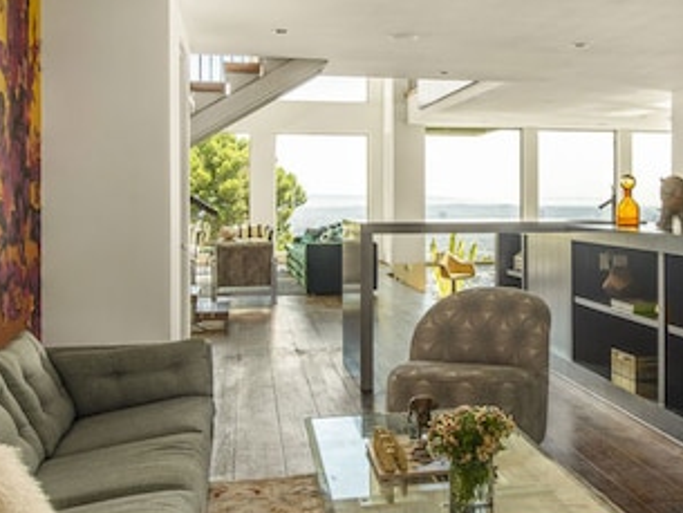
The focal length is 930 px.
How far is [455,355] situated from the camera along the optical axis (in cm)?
480

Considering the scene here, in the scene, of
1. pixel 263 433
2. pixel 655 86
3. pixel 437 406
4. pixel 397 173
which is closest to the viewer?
pixel 437 406

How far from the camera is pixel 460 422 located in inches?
109

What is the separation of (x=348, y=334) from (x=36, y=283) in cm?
282

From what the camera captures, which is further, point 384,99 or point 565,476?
point 384,99

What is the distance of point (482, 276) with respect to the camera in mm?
13653

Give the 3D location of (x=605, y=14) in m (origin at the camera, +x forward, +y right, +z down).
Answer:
(5.34, 1.58, -1.45)

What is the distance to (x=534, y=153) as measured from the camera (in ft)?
49.3

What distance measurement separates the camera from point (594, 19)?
18.0 feet

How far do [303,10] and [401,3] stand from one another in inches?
24.2

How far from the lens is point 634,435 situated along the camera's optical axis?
16.2 feet

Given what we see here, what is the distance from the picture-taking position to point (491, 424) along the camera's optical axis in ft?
9.08

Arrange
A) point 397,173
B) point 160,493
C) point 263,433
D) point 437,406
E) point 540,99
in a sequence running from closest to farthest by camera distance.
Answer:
point 160,493 → point 437,406 → point 263,433 → point 540,99 → point 397,173

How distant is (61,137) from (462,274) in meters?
6.99

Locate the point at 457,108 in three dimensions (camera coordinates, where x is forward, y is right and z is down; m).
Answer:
(12.50, 1.58, -2.01)

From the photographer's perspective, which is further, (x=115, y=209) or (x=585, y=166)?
(x=585, y=166)

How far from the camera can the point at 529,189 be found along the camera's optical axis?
15068 millimetres

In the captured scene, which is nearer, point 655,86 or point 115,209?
point 115,209

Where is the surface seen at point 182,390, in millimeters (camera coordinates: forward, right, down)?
(4298, -679, 583)

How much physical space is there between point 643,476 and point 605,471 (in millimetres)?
186

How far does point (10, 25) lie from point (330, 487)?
2.54 m

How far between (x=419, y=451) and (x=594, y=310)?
3.25 metres

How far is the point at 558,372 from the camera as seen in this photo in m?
6.48
